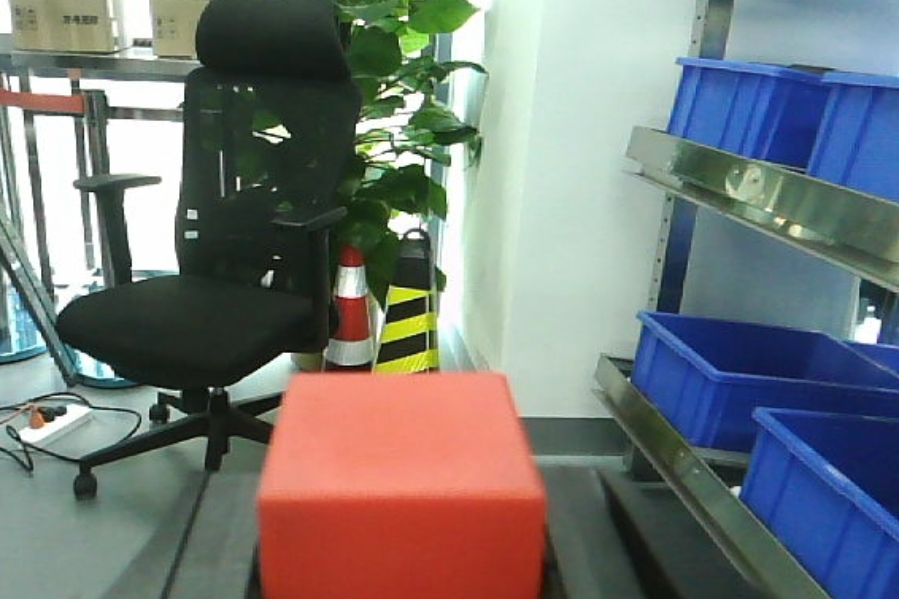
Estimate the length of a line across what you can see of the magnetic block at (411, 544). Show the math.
True size ≈ 2.9 cm
Opposite edges: (261, 544), (542, 544)
Size in the image = 542 - 261 = 281 px
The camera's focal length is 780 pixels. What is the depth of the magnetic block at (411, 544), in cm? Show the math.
Depth = focal length · true size / size in the image = 780 · 2.9 / 281 = 8.0 cm
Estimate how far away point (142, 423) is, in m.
2.271
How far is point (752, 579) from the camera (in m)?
1.250
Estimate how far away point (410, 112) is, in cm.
245.5
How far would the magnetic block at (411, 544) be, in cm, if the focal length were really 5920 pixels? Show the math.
Depth = focal length · true size / size in the image = 5920 · 2.9 / 281 = 61.1 cm
